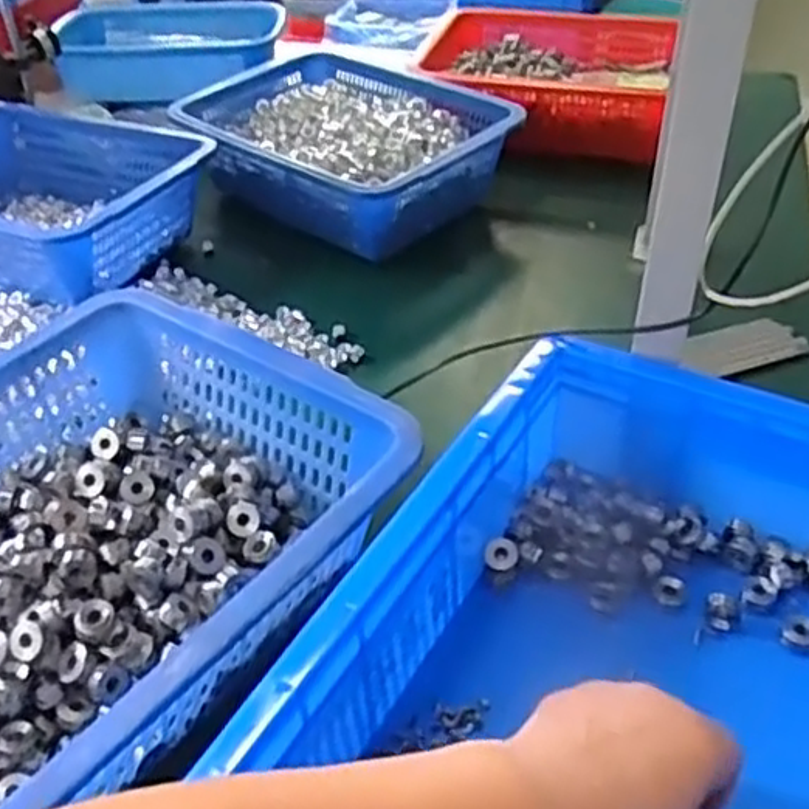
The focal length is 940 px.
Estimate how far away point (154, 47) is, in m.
1.14
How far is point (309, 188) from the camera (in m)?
0.92
